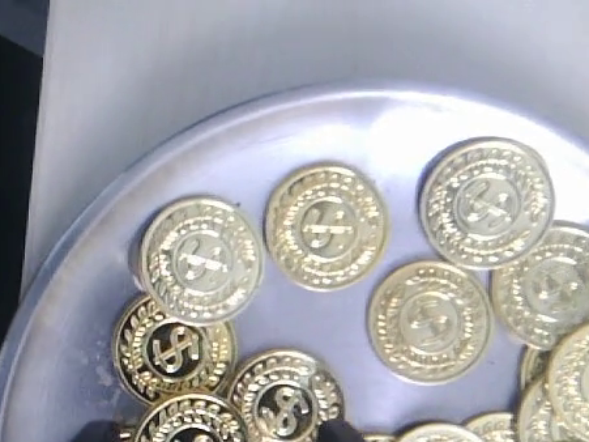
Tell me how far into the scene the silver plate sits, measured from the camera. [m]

0.173 metres

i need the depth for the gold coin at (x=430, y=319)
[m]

0.180 metres

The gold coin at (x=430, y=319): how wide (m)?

0.034 metres

